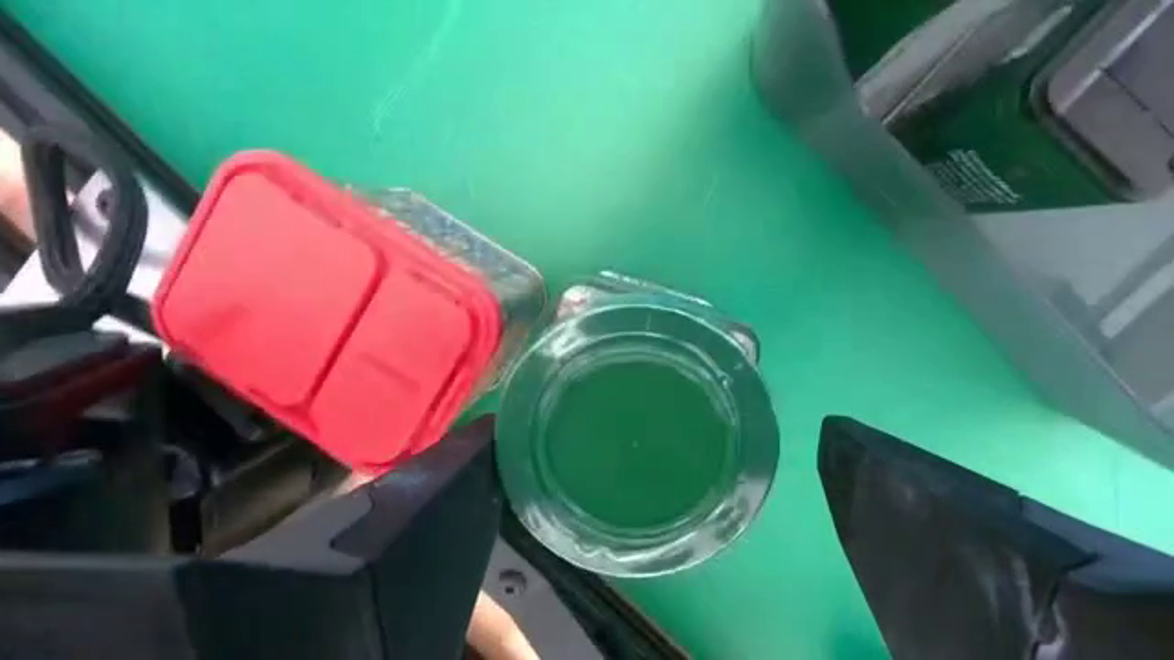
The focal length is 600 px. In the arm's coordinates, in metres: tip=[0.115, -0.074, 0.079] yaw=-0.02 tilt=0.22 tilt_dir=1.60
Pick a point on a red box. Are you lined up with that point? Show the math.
Red box: at (331, 330)
Where the gripper would land: (647, 439)
Offset right in the image: about -0.062 m
Offset up in the image: about 0.019 m
Image right, in the arm's axes = (cos(yaw), sin(yaw)) = (cos(-0.02), sin(-0.02)) = (1.000, -0.020)
Image up, in the arm's axes = (-sin(yaw), cos(yaw)) = (0.020, 1.000)
Move = offset right * image right + offset up * image up = -0.062 * (1.000, -0.020) + 0.019 * (0.020, 1.000) = (-0.062, 0.020) m
Goal = tip + move = (0.115, -0.074) + (-0.062, 0.020) = (0.053, -0.054) m
Distance to move = sqrt((-0.062)^2 + 0.020^2) = 0.065 m
Lined up (within 0.02 m)? 0.065 >= 0.02, so no
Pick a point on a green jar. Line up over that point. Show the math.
Green jar: at (635, 437)
Where the gripper would land: (647, 439)
Offset right in the image: about -0.003 m
Offset up in the image: about 0.004 m
Image right, in the arm's axes = (cos(yaw), sin(yaw)) = (cos(-0.02), sin(-0.02)) = (1.000, -0.020)
Image up, in the arm's axes = (-sin(yaw), cos(yaw)) = (0.020, 1.000)
Move = offset right * image right + offset up * image up = -0.003 * (1.000, -0.020) + 0.004 * (0.020, 1.000) = (-0.003, 0.004) m
Goal = tip + move = (0.115, -0.074) + (-0.003, 0.004) = (0.112, -0.070) m
Distance to move = sqrt((-0.003)^2 + 0.004^2) = 0.005 m
Already lined up (within 0.02 m)? 0.005 < 0.02, so yes
